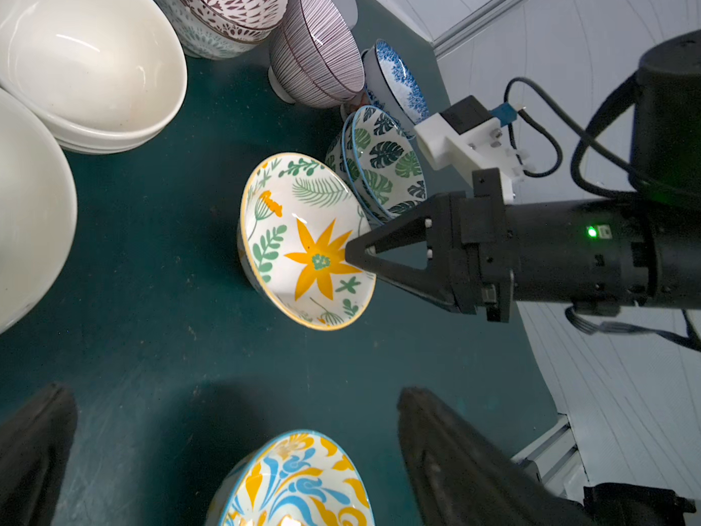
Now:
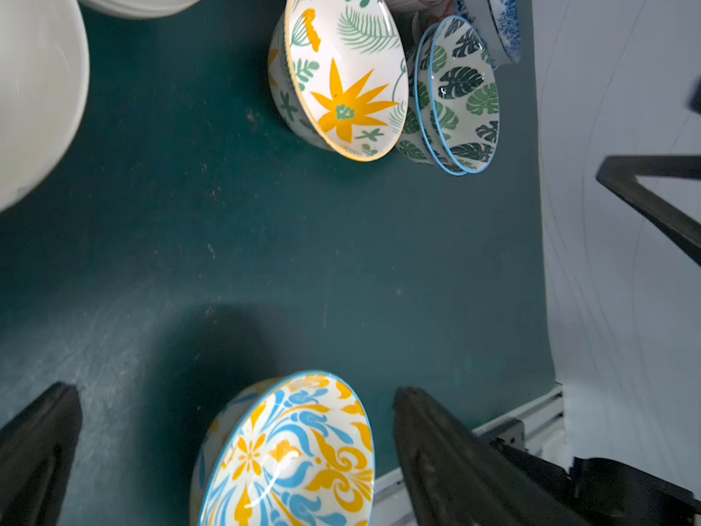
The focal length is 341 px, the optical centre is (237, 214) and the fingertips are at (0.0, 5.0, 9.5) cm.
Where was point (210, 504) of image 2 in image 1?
out of view
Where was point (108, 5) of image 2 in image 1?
[86, 150]
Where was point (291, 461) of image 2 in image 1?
out of view
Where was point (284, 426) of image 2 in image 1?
[284, 499]
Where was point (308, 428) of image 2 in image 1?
[307, 497]
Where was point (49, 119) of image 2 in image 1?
[47, 248]
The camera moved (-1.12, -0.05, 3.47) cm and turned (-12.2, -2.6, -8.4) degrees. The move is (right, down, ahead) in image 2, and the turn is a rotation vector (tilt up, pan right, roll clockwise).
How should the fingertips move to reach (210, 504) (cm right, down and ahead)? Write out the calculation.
In image 1: out of view, so can't triangulate
Depth ~ 16.7 cm
Right of the camera ~ -1.3 cm
Down from the camera ~ 13.3 cm
From the fingertips = (right, down, depth) - fingertips = (-1.3, 13.3, 16.7) - (0.0, 5.0, 9.5) = (-1.3, 8.3, 7.2) cm
Is that point where the fingertips would close? no
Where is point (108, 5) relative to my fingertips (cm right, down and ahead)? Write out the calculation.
In image 1: (86, 150)
Lens distortion: small, but non-square pixels can throw off triangulation
Depth ~ 13.9 cm
Right of the camera ~ -5.3 cm
Down from the camera ~ -8.0 cm
From the fingertips = (right, down, depth) - fingertips = (-5.3, -8.0, 13.9) - (0.0, 5.0, 9.5) = (-5.3, -13.0, 4.4) cm
Is that point where the fingertips would close? no
